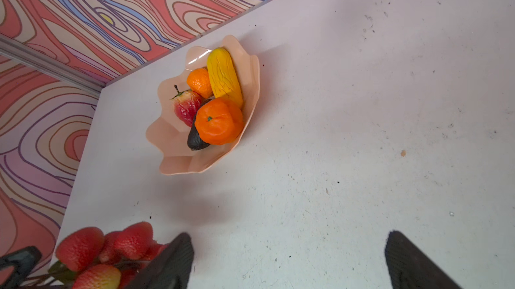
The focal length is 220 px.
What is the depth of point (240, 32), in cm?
52.3
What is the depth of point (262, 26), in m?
0.50
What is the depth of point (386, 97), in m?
0.32
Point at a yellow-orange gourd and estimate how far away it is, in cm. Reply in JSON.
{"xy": [222, 74], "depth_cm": 41.0}
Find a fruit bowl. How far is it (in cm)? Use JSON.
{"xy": [167, 132], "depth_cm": 44.3}
